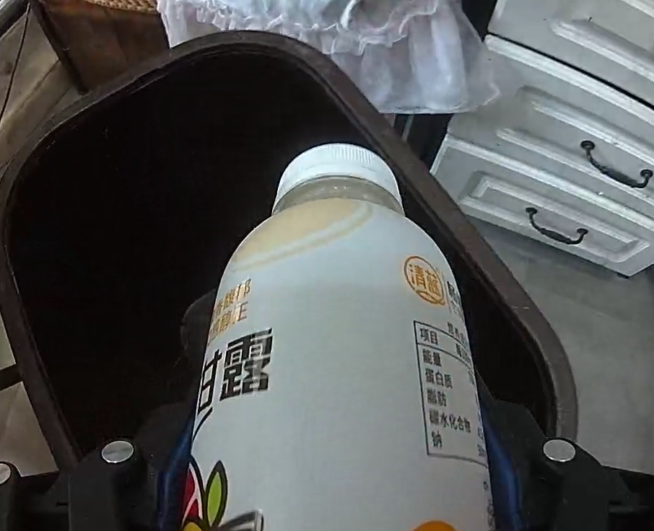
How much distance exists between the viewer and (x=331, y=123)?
227mm

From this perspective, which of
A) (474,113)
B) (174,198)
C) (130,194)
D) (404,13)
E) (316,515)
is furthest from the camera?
(474,113)

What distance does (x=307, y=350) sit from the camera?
0.245 ft

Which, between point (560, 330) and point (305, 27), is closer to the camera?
point (305, 27)

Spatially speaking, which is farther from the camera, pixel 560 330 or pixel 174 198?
pixel 560 330

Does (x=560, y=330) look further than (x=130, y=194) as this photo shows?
Yes

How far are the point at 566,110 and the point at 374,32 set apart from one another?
0.23 meters

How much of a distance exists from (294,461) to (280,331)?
0.02 m

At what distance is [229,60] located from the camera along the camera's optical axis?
0.747 ft

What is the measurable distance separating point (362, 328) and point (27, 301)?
0.611 ft

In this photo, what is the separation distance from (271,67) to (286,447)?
21.6cm

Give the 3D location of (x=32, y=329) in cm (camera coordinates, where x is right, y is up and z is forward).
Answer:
(-13.8, -3.1, 17.3)

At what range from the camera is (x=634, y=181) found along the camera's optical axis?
1.429 feet

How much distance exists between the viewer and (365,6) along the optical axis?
0.37 metres

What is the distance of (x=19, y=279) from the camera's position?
0.18m

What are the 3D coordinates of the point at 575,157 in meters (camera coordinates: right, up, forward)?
(0.312, 0.134, 0.483)

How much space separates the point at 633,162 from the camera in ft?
1.44

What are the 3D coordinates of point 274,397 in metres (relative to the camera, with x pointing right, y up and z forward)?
(-0.009, -0.022, 0.071)

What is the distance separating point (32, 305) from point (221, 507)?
17.8 cm

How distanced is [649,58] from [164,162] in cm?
45.2

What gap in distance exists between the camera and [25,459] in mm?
626

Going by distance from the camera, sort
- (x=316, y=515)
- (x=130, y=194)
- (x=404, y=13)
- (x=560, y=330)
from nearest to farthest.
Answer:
(x=316, y=515) → (x=130, y=194) → (x=404, y=13) → (x=560, y=330)

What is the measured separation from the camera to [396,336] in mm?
78
